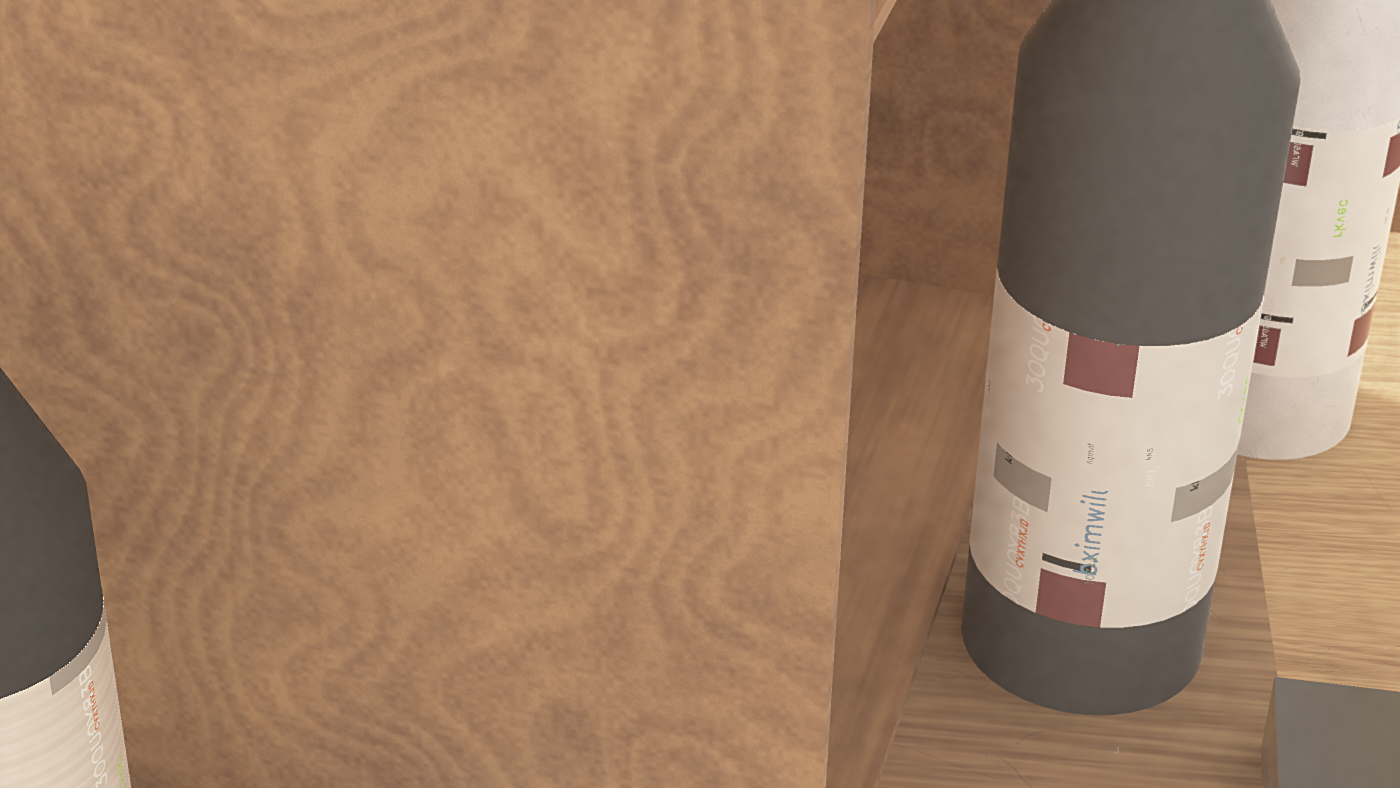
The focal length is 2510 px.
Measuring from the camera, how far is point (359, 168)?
657 millimetres

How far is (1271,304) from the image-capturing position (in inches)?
38.41

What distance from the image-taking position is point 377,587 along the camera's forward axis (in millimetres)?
736

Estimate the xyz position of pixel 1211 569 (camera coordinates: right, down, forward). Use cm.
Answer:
(17.8, 6.1, 87.3)

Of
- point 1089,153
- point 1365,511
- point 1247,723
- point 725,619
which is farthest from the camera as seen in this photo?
point 1365,511

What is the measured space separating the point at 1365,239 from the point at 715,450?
0.392 metres

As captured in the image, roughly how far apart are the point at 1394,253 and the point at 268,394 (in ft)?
2.068

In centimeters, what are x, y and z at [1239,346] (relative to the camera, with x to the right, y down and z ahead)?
(17.5, -1.5, 81.3)

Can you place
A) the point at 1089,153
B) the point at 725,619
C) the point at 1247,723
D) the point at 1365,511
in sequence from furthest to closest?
the point at 1365,511 > the point at 1247,723 > the point at 1089,153 > the point at 725,619

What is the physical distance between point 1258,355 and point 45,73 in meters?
0.513

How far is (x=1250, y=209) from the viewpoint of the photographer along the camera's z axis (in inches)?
30.70

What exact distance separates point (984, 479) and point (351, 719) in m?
0.238

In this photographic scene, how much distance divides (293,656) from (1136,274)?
0.936 ft

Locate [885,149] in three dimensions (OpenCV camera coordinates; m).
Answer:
(0.080, -0.105, 1.080)

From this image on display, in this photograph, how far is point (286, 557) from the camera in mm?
740

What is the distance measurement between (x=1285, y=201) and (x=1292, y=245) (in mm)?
19

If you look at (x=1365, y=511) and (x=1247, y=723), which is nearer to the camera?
(x=1247, y=723)

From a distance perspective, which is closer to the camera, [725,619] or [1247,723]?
[725,619]

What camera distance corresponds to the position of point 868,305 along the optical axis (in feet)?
3.594

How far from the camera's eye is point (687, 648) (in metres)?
0.714

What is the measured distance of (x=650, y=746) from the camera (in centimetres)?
73.9

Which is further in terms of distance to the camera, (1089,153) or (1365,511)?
(1365,511)

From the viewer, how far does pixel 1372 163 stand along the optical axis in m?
0.943
